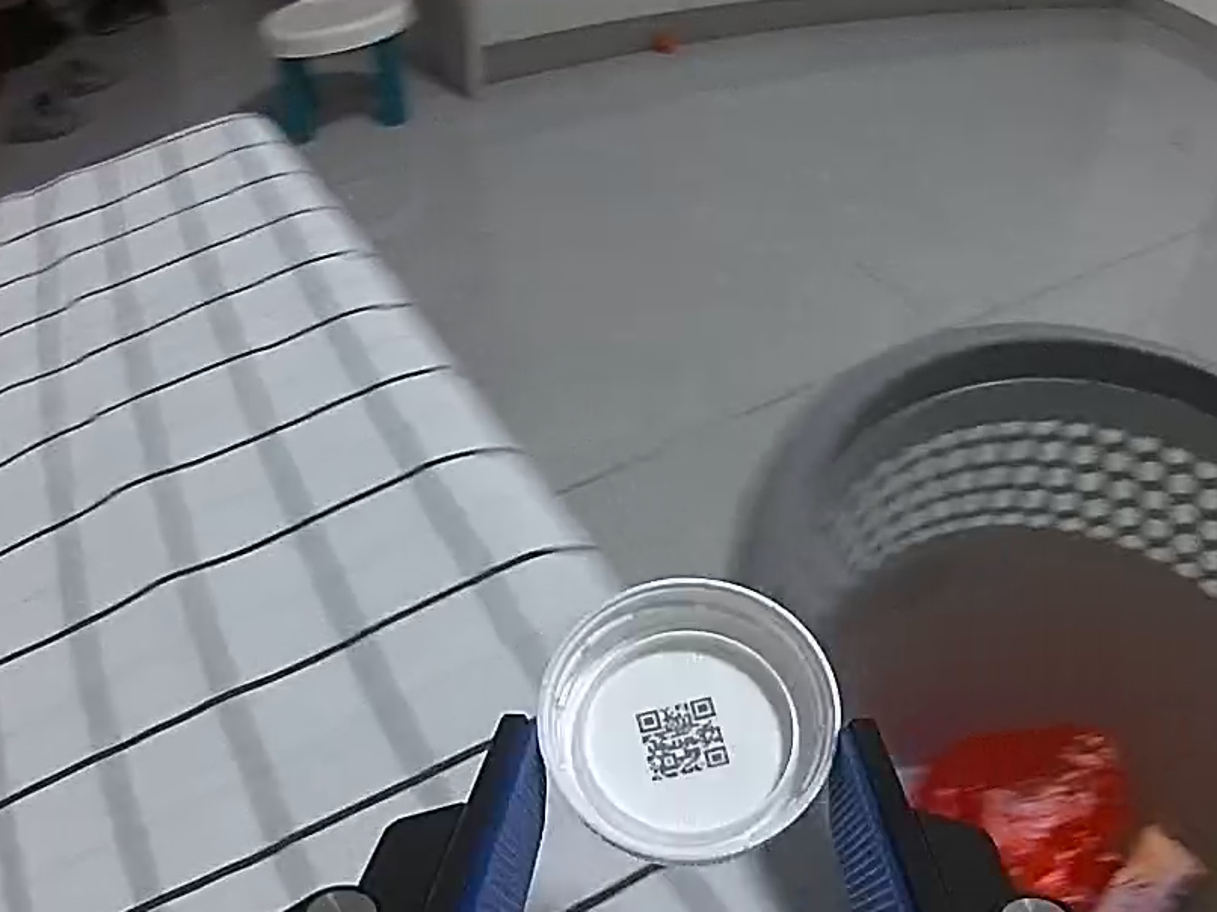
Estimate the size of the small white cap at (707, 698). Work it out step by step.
Actual size ≈ 4.2 cm
Edge pixels: (590, 824), (789, 611)
Size in pixels = √((789 − 590)² + (824 − 611)²) = 291 px
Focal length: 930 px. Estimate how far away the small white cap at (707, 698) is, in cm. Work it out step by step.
Distance from the camera = focal length × actual size / size in pixels = 930 × 4.2 / 291 = 13.4 cm
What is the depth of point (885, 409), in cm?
28.5
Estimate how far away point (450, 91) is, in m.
1.49
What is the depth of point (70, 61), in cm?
162.8
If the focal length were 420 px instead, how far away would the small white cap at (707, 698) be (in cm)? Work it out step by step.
Distance from the camera = focal length × actual size / size in pixels = 420 × 4.2 / 291 = 6.1 cm
